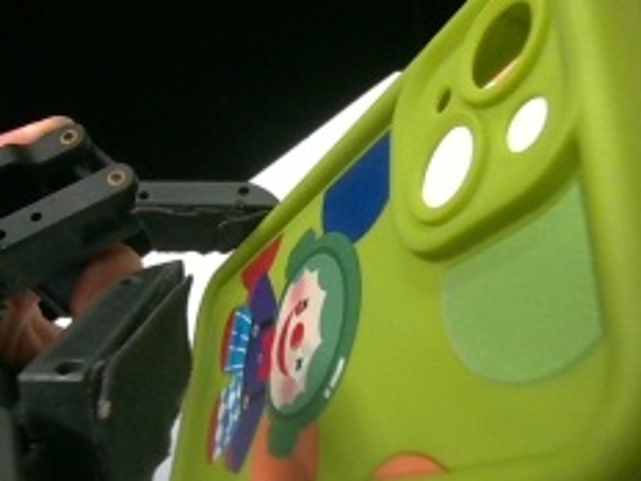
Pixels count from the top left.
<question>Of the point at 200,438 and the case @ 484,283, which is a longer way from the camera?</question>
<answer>The point at 200,438.</answer>
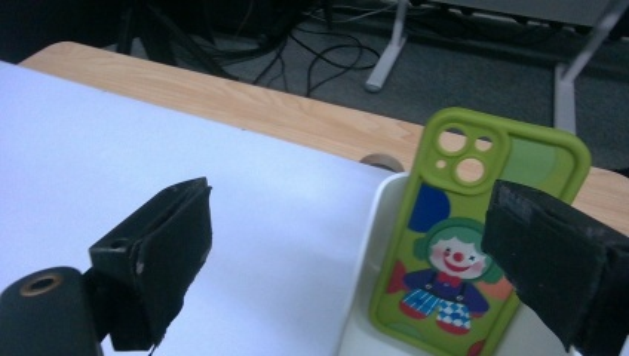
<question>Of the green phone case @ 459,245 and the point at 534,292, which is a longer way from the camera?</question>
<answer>The green phone case @ 459,245.</answer>
